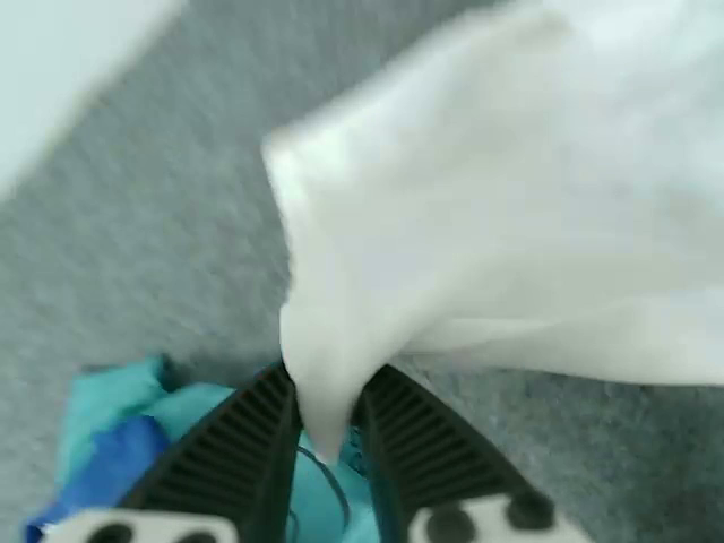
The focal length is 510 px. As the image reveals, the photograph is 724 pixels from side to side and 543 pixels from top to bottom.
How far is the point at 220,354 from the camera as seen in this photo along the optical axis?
340 millimetres

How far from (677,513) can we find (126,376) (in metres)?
0.336

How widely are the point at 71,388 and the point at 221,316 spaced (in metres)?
0.135

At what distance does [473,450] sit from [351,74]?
28.0cm

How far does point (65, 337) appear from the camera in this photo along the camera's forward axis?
1.252ft

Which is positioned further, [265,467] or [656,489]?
[656,489]

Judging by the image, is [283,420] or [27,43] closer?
[283,420]

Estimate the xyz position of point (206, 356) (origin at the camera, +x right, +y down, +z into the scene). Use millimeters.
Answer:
(-103, 57, 343)

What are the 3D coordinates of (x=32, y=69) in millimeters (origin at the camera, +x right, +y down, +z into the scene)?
(-224, -139, 348)

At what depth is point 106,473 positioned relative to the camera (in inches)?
10.93

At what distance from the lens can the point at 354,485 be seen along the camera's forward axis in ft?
0.792

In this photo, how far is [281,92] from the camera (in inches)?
13.24

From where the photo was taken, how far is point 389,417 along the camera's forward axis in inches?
4.17

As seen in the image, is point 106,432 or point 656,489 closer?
point 656,489

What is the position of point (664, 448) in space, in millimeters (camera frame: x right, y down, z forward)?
(155, 90, 261)

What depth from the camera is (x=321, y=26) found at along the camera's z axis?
32.9 centimetres

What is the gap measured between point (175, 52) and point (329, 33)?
116 millimetres

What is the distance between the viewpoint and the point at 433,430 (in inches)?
3.90

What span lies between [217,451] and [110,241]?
0.326 m

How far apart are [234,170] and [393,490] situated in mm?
292

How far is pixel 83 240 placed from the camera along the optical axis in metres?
0.381

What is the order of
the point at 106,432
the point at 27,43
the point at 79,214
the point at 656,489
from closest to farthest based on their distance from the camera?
the point at 656,489, the point at 106,432, the point at 27,43, the point at 79,214

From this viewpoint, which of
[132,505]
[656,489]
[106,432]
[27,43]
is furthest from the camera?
[27,43]
